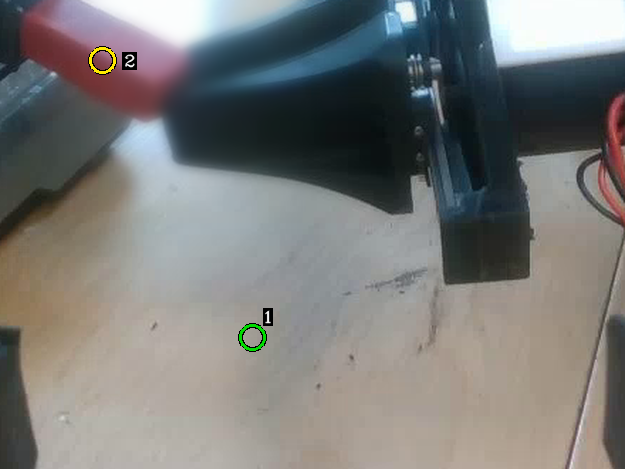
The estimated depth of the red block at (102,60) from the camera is 9.7 in.
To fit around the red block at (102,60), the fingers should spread 0.9 in.
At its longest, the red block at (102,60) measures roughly 1.9 in.
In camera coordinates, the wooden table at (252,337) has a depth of 14.6 in.
